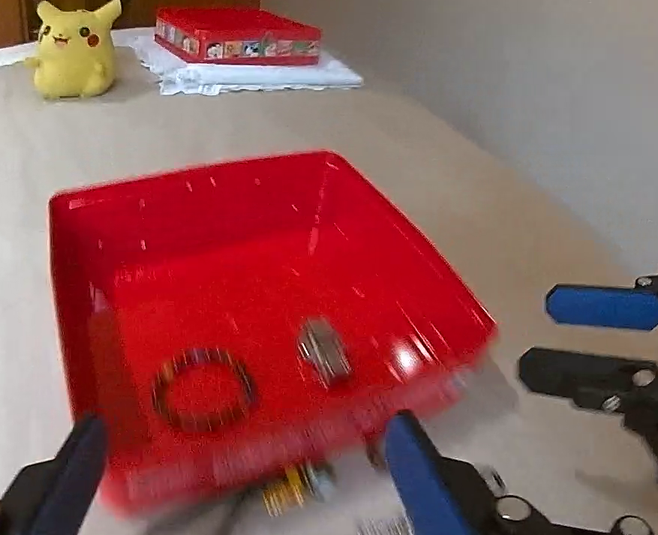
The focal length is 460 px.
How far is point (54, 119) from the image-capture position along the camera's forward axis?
52.3 centimetres

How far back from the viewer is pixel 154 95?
0.617 metres

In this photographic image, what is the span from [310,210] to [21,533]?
1.280ft

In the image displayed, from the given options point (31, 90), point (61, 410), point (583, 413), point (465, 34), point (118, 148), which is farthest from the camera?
point (465, 34)

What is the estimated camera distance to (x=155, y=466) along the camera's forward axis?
17.9 cm

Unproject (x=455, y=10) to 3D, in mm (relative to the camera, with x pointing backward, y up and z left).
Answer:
(-1250, 797, -426)

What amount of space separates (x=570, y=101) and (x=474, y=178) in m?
0.675

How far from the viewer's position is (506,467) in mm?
273

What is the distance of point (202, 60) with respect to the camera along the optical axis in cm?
66.3

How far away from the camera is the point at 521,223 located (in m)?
0.517

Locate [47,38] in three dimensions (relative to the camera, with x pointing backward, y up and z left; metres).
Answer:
(-0.499, 0.333, 0.375)

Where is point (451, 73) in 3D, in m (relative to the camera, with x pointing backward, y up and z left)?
(-1.356, 0.619, -0.412)

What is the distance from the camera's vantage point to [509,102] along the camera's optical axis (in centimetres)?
118.4

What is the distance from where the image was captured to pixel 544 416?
0.310 m

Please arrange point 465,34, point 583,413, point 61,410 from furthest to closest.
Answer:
point 465,34 → point 583,413 → point 61,410

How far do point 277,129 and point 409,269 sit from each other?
0.319 meters

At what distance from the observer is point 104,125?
523mm

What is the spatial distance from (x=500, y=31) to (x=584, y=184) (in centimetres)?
48.5

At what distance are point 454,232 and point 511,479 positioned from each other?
26.6 cm

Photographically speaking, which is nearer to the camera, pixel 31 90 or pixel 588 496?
pixel 588 496

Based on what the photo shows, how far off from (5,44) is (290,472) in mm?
2119

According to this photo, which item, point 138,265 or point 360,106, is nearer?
point 138,265

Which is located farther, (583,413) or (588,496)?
(583,413)
